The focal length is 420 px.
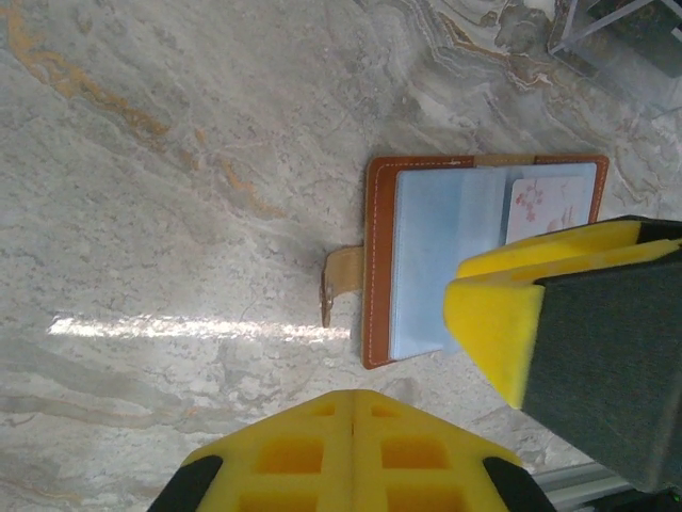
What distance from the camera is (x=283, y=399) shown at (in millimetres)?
203

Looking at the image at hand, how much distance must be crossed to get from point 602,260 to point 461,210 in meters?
0.098

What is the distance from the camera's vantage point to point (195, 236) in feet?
0.536

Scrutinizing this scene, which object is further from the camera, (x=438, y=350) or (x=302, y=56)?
(x=438, y=350)

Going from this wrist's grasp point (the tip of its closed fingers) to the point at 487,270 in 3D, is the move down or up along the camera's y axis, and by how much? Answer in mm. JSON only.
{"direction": "up", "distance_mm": 30}

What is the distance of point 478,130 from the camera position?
8.09 inches

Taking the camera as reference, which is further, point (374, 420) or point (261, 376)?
point (261, 376)

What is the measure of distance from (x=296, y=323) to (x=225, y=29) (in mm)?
122

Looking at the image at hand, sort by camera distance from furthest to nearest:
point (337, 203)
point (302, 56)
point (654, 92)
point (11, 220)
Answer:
point (654, 92) > point (337, 203) > point (302, 56) > point (11, 220)

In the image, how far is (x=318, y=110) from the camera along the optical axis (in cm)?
16.9

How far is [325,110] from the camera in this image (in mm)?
171

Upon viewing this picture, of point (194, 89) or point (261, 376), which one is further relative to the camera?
point (261, 376)

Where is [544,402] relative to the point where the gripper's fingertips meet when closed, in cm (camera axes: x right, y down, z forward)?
(5.0, 0.3, 1.6)

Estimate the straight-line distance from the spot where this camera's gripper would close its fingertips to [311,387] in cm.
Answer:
12.0

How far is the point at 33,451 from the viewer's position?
161 mm

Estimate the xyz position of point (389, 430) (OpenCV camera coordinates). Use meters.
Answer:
(0.007, 0.030, 0.071)

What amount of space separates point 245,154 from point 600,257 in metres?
0.125

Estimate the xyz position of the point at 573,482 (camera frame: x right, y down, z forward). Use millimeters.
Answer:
(194, 193, 353)

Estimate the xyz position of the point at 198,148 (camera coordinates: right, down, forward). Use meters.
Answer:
(-0.055, -0.040, 0.155)

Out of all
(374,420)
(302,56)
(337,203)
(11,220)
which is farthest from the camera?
(337,203)

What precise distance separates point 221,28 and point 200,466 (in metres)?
0.142

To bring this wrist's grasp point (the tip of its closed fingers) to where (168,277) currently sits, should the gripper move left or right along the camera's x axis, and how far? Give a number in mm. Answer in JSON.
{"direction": "left", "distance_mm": 71}

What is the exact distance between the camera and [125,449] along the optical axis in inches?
6.93

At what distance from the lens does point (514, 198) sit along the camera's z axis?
0.707 ft

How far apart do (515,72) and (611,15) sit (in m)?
0.048

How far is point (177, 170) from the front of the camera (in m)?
0.154

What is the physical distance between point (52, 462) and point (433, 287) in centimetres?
17.9
